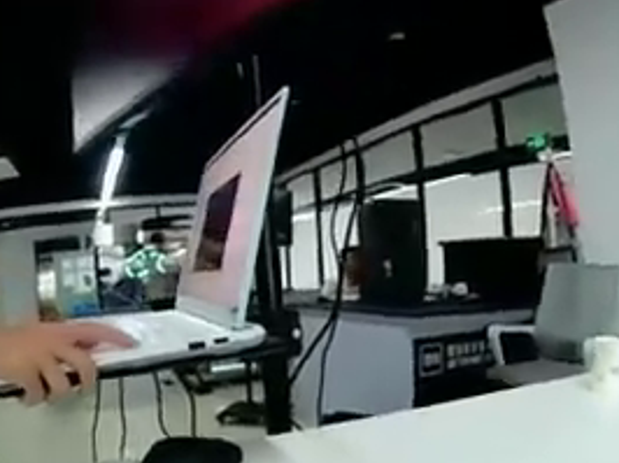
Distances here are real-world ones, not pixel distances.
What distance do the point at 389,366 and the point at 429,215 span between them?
8.144 ft

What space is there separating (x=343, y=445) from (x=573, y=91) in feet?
8.56

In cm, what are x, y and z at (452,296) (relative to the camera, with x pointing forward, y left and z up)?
(271.0, -81.1, -33.8)

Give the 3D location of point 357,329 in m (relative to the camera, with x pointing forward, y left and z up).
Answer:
(2.388, -0.236, -0.476)

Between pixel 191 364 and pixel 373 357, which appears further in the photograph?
pixel 373 357

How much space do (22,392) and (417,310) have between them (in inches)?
81.12

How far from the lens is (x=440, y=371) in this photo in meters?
2.07

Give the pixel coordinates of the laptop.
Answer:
(210, 259)

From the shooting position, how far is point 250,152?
55.5 cm

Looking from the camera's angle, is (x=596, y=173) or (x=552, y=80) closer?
(x=596, y=173)

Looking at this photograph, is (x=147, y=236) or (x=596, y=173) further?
(x=147, y=236)

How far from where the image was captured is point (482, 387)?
2.14m

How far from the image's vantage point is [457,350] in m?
2.13

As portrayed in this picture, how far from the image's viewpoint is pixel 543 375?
1.86 meters

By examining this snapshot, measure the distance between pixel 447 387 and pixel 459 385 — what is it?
0.221 ft

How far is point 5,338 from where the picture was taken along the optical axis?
36.0 cm

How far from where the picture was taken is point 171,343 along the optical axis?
432mm

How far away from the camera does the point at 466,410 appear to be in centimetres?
61.1
